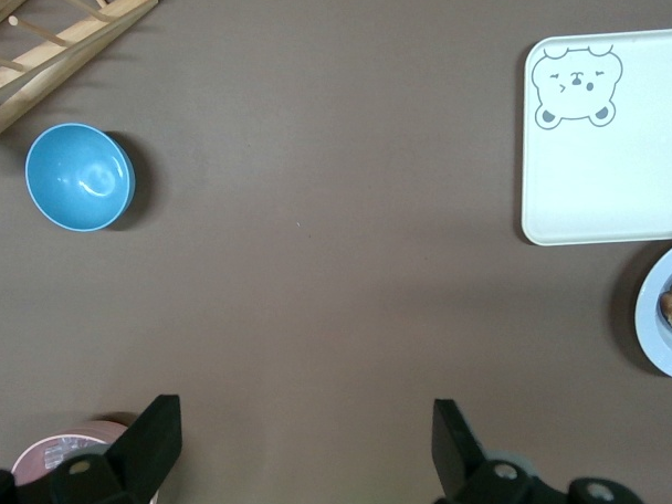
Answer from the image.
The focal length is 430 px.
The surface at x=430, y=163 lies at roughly 22.9in from the camera.
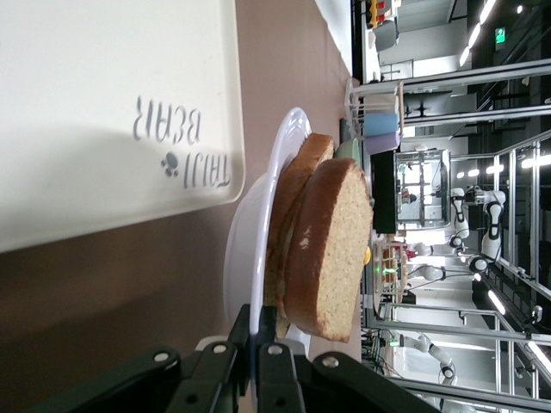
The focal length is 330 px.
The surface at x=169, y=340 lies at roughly 9.9in from the camera.
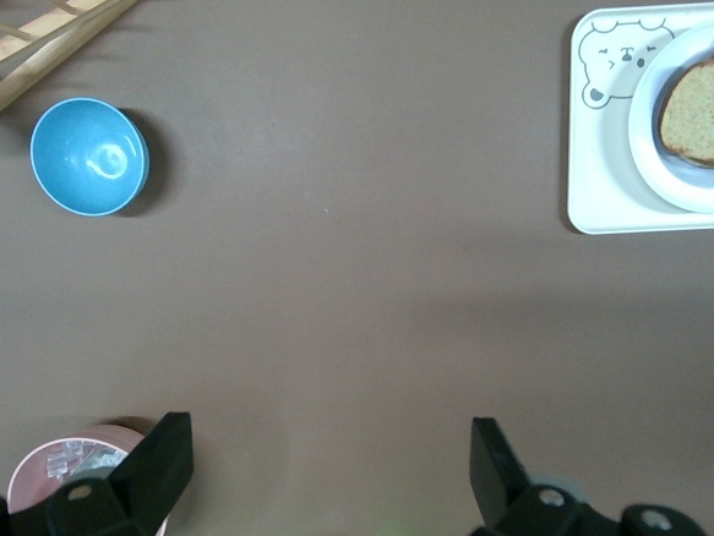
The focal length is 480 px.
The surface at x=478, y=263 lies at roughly 24.3in from the camera.
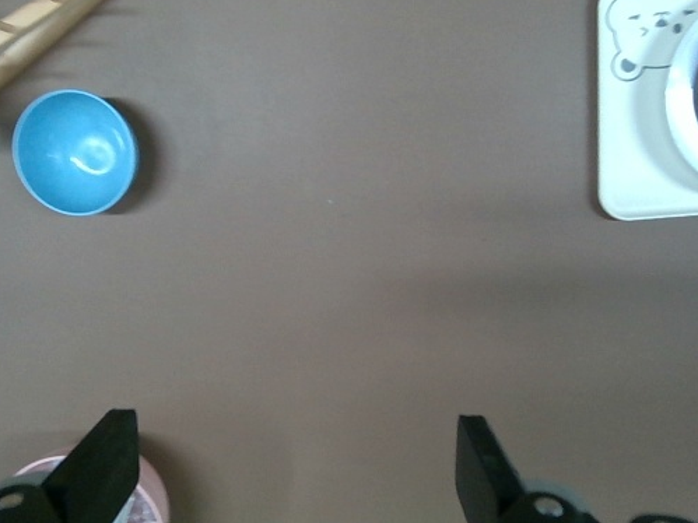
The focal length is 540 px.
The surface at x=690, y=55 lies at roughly 22.8in from the camera.
